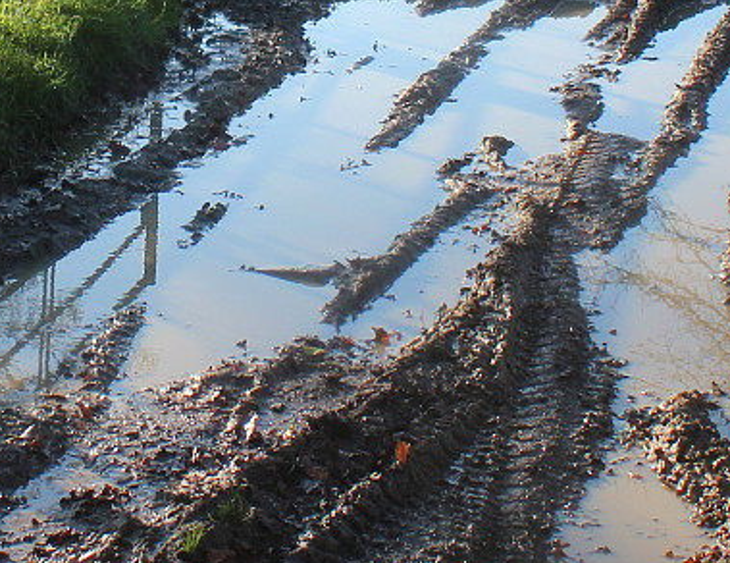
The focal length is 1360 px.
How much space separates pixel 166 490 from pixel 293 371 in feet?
2.76

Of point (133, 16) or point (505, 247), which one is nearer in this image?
point (505, 247)

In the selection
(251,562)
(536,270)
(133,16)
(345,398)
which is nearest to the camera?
(251,562)

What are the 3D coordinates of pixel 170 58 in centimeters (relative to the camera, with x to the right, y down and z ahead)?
(-113, -129, 798)

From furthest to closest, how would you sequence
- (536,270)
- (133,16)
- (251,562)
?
(133,16) > (536,270) > (251,562)

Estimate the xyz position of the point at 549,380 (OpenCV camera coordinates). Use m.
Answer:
(0.69, 0.37, 5.09)

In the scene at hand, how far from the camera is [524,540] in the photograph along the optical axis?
4271 mm

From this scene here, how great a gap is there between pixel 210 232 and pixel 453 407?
1.78 metres

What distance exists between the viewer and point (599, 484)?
458 cm

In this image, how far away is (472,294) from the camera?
5651mm

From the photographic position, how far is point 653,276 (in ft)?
19.2

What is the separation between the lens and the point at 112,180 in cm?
658

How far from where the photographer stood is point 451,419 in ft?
15.7

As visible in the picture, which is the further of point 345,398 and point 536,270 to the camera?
point 536,270

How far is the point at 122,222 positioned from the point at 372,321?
1.40 m

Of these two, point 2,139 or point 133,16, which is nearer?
point 2,139

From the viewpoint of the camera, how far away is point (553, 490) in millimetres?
4518

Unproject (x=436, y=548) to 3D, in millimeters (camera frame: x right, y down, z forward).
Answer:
(219, 802, 4180)

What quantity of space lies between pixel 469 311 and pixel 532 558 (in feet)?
4.86

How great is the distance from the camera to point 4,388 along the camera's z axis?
5068mm

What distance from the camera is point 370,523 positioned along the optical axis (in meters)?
4.28

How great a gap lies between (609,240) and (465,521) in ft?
7.10

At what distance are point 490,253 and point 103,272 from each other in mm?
1648
